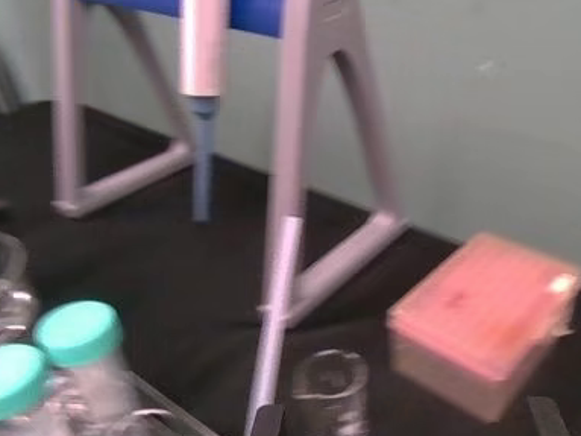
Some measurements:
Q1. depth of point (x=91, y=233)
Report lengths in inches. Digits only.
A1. 23.6

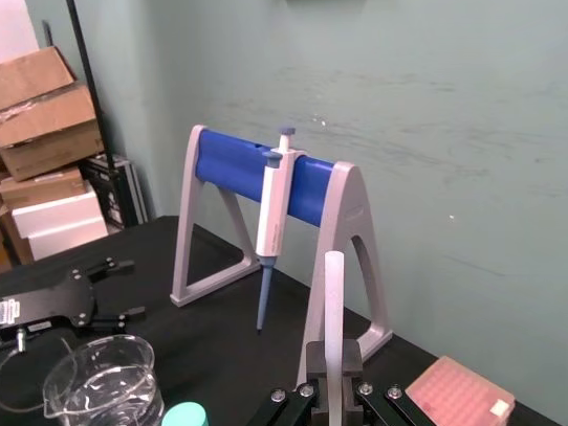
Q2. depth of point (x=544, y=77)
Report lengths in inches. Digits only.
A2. 22.0

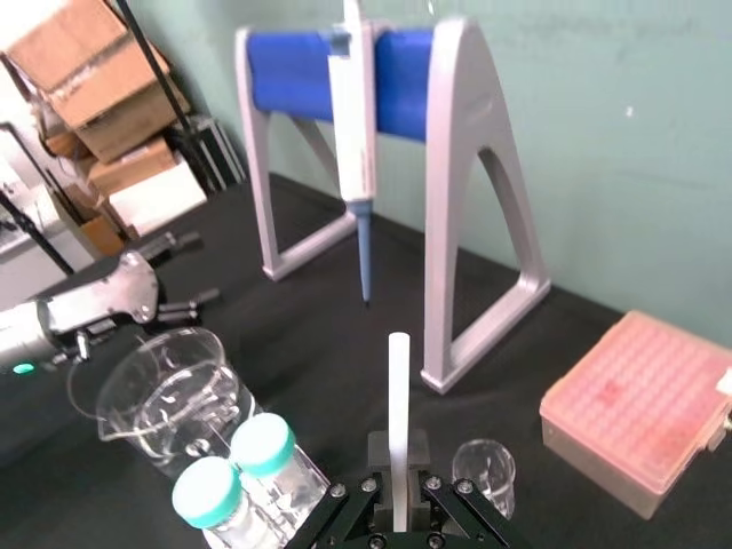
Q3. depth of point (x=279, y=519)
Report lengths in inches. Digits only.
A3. 11.2

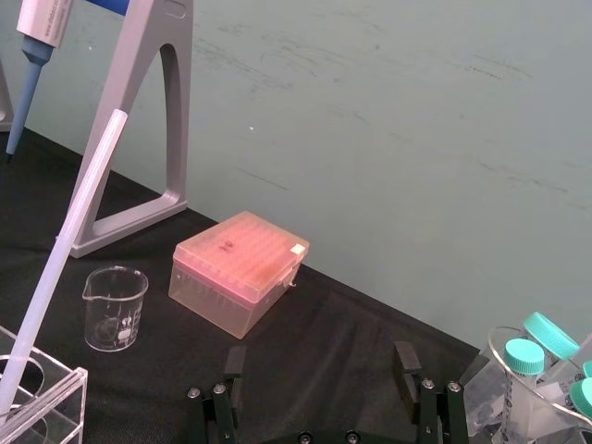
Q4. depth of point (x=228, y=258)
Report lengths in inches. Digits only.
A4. 12.2

